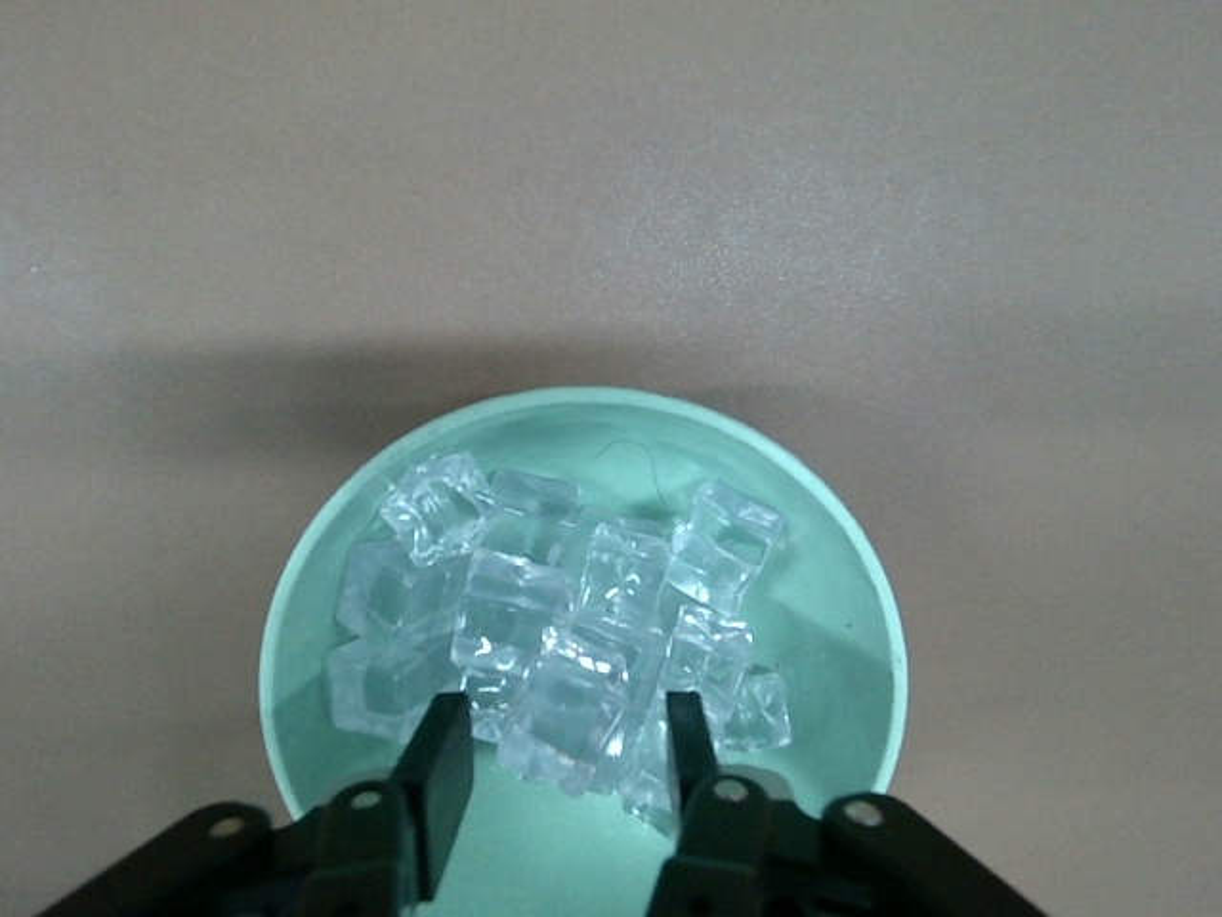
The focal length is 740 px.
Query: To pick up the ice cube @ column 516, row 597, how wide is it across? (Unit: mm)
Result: I'd put it at 23 mm.
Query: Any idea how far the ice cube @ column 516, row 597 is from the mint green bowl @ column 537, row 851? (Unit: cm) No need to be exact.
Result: Around 7 cm, point to point.
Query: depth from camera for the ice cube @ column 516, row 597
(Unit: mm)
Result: 179 mm.
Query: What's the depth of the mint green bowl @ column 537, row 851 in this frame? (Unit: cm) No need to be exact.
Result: Around 19 cm.
